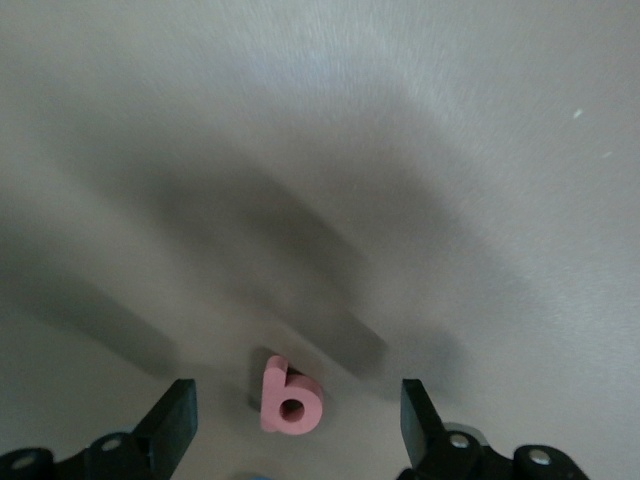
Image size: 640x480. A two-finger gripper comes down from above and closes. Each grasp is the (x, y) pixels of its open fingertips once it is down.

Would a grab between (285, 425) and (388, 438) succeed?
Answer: No

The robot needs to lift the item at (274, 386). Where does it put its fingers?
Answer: [[238, 390], [347, 398]]

